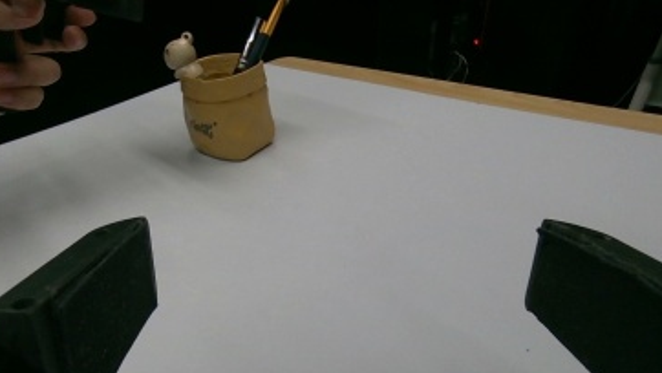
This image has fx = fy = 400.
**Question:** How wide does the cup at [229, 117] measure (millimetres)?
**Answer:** 74 mm.

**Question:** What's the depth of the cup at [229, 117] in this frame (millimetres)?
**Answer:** 338 mm.

